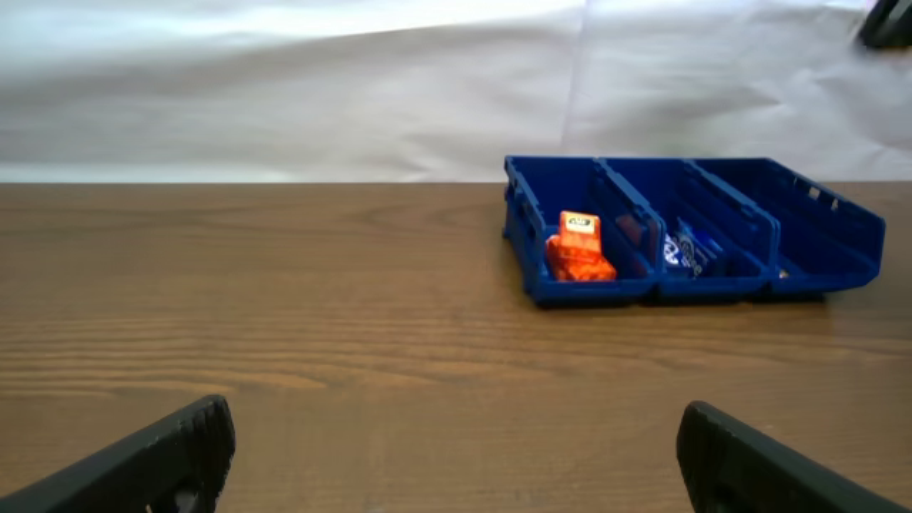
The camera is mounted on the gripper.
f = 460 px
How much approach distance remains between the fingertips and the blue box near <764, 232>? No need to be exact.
roughly 29 centimetres
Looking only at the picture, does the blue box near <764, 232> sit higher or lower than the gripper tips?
higher
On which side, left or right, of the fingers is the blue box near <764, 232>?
right
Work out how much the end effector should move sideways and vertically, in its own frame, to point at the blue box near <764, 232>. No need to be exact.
right by 24 centimetres, then down by 8 centimetres
